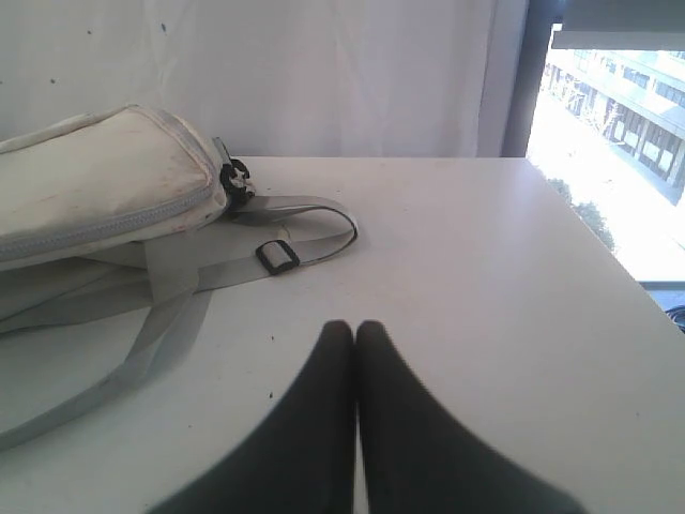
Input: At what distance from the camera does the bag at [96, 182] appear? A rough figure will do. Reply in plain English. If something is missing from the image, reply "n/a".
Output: About 44 cm from the camera.
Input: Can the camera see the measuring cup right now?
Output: nope
